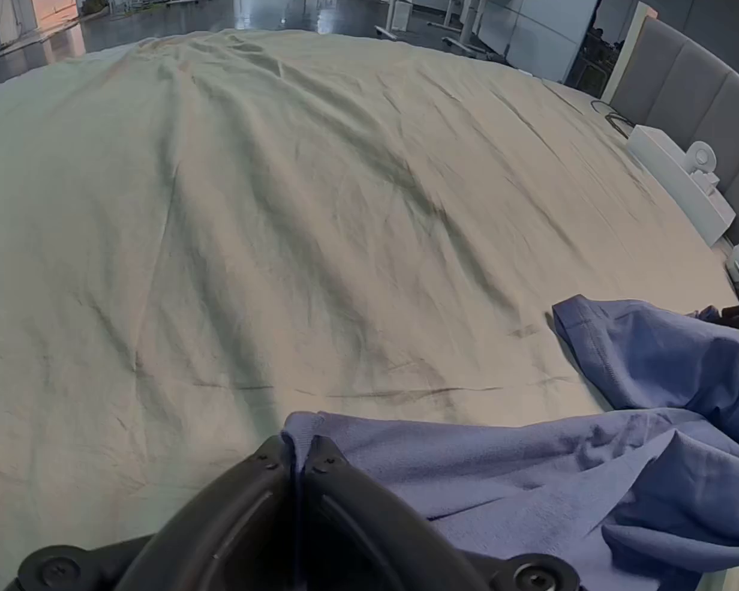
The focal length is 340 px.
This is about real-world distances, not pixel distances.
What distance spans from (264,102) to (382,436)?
14.40 inches

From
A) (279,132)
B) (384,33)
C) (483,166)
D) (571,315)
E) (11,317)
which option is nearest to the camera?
(11,317)

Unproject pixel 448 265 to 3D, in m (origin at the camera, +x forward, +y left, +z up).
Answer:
(0.240, -0.057, 0.021)

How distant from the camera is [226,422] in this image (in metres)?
0.148

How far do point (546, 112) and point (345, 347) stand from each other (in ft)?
2.055

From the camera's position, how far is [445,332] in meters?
0.207

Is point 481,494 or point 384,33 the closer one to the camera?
point 481,494

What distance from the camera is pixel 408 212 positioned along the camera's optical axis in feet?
0.867

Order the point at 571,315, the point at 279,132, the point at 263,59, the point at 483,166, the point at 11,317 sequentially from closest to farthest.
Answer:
the point at 11,317
the point at 571,315
the point at 279,132
the point at 483,166
the point at 263,59

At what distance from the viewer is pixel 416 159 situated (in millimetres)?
316

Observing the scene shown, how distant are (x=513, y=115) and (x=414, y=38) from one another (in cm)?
310.3

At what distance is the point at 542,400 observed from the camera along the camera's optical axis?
0.641 feet

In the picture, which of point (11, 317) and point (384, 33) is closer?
point (11, 317)

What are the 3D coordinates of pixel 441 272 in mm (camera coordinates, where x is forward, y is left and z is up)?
(235, -51, 16)

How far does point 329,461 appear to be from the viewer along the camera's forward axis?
8.5 cm

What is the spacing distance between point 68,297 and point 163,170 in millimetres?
139

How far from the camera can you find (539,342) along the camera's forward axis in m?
0.220

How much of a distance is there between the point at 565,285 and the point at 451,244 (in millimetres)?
109

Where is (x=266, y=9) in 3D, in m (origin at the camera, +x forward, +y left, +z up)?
(2.866, 1.028, 3.301)

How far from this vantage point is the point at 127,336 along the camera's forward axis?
0.158 meters

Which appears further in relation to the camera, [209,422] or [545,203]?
[545,203]

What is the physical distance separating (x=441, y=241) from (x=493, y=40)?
156.85 inches

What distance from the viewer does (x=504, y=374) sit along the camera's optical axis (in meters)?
0.200
